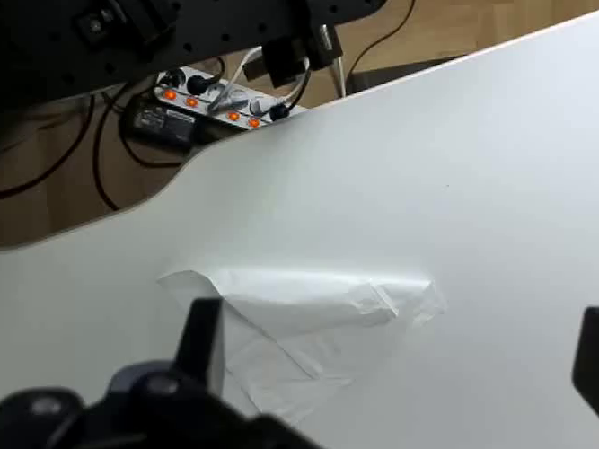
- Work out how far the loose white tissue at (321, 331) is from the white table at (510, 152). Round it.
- Around 10in.
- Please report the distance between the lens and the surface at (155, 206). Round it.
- 23in or so.
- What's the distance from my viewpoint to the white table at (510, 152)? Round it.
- 27in.
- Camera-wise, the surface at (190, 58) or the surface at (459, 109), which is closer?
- The surface at (190, 58) is in front.
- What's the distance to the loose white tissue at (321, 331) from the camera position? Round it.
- Roughly 26in.
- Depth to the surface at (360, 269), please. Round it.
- That's 26in.
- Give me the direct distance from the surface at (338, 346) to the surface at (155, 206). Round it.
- Around 9in, point to point.
